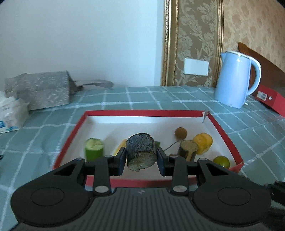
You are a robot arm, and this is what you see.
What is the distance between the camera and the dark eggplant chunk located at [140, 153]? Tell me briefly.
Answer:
Maybe 13.0 centimeters.
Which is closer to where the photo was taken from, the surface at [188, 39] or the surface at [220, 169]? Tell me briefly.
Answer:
The surface at [220, 169], by the look of it.
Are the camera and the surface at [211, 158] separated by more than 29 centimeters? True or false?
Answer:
false
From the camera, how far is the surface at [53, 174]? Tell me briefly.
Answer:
Roughly 6.5 centimeters.
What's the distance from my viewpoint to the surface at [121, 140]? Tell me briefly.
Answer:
Around 27.4 centimeters.
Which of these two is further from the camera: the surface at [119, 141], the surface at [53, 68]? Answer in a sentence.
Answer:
It's the surface at [53, 68].
